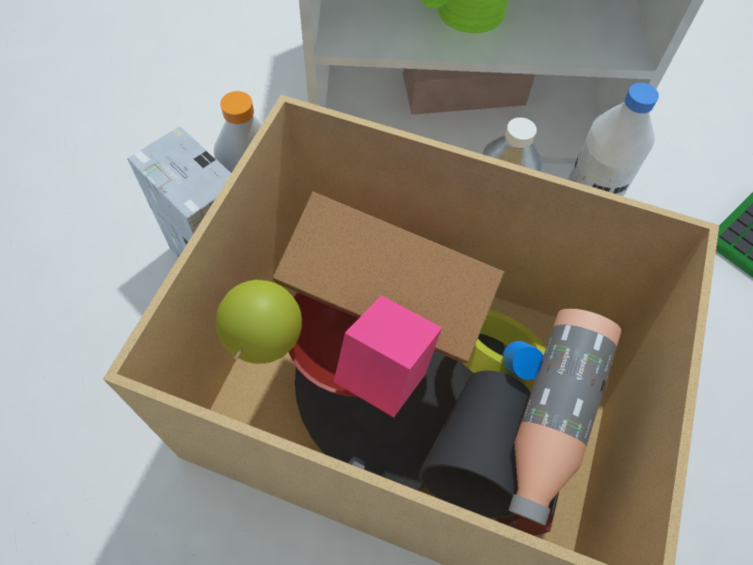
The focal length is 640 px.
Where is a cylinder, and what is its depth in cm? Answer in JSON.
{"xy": [522, 360], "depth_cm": 56.8}
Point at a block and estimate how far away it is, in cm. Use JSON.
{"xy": [386, 354], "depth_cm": 46.4}
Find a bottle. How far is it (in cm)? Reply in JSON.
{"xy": [562, 409], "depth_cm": 50.7}
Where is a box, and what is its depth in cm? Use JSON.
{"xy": [390, 267], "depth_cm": 53.4}
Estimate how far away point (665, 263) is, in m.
0.584
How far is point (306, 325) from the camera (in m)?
0.582
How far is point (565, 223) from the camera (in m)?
0.589
